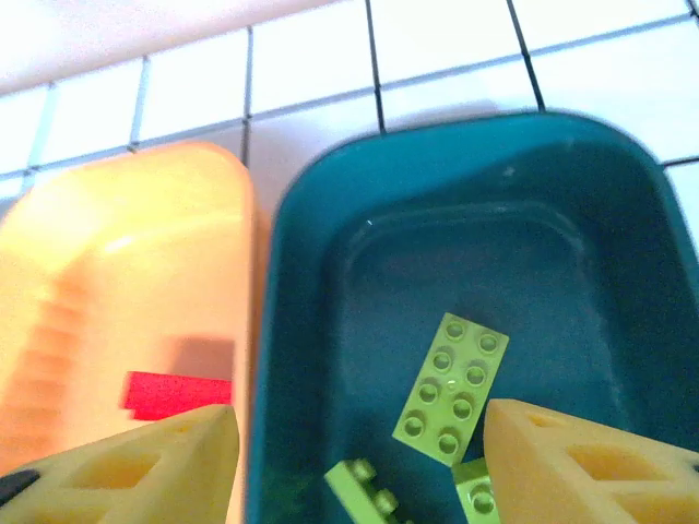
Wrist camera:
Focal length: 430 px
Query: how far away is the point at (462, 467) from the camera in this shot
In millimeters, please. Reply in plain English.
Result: Looking through the camera, the point at (462, 467) is about 179 millimeters away.
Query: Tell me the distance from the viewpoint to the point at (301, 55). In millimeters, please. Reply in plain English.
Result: Along the camera's viewing axis, the point at (301, 55) is 332 millimeters out.
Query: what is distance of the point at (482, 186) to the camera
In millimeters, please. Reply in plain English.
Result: From the lens, the point at (482, 186) is about 229 millimeters away.
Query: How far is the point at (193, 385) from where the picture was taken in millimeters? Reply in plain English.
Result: The distance between the lens and the point at (193, 385) is 213 millimeters.
